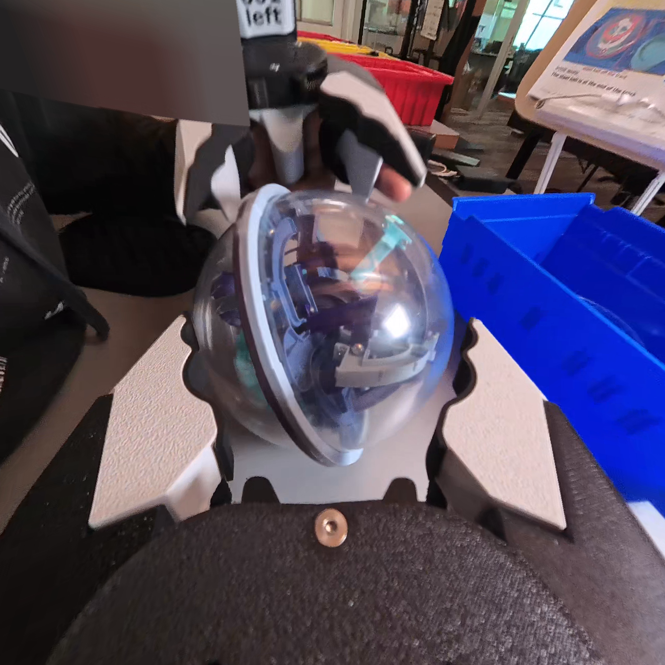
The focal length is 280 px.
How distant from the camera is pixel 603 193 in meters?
2.477

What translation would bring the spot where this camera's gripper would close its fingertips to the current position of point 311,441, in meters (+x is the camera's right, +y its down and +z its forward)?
(-0.008, 0.057, -0.044)

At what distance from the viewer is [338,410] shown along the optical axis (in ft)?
0.381

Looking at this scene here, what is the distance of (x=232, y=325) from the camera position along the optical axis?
0.119 meters

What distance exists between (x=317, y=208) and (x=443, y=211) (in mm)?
460

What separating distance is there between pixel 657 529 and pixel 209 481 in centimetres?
30.9

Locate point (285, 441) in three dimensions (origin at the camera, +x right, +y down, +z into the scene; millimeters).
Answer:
(-23, 53, 135)

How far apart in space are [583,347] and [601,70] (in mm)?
398

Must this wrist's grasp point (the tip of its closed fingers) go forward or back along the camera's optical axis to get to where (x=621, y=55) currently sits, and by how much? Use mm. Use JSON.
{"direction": "forward", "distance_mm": 180}

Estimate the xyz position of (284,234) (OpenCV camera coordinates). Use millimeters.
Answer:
(-21, -43, 121)

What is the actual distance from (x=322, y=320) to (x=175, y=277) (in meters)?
0.247

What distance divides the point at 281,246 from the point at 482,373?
91 millimetres

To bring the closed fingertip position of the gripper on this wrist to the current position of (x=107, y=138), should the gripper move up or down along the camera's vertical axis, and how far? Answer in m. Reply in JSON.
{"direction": "up", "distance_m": 0.184}

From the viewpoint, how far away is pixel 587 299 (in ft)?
1.113

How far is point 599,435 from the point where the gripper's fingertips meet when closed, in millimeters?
220

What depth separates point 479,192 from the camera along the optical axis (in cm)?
59.1

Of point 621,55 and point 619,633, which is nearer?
point 619,633

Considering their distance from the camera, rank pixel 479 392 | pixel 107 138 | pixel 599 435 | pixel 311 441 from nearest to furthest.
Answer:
pixel 479 392 → pixel 311 441 → pixel 599 435 → pixel 107 138

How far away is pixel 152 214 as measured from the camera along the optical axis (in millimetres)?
347

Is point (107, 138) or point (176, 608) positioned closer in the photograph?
point (176, 608)

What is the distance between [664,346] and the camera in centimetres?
30.0

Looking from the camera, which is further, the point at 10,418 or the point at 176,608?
the point at 10,418

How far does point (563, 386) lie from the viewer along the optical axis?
222 millimetres

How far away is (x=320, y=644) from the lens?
38mm

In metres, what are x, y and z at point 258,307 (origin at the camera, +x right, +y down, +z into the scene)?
(-0.027, -0.009, 0.100)

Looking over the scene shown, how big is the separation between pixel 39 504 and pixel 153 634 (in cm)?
3.9

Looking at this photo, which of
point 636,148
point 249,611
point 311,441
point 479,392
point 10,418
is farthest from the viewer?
point 636,148
